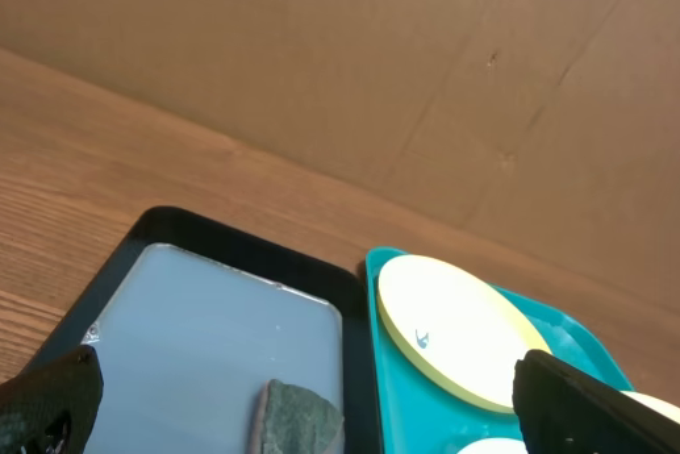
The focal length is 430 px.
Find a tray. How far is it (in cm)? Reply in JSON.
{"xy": [432, 423], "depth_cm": 31.6}
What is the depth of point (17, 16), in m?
0.55
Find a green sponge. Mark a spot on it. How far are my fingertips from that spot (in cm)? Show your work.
Where the fingertips would meet: at (305, 369), depth ≈ 9.5 cm
Green sponge: at (297, 428), depth ≈ 24.6 cm
Forward = object depth - fingertip depth = 24.6 - 9.5 = 15.1 cm
Right of the fingertips ≈ -0.6 cm
Down from the fingertips ≈ 8.7 cm
Distance = sqrt(forward^2 + right^2 + down^2) = sqrt(15.1^2 + (-0.6)^2 + 8.7^2) = 17.4 cm
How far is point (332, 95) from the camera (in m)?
0.58
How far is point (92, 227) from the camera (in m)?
0.35
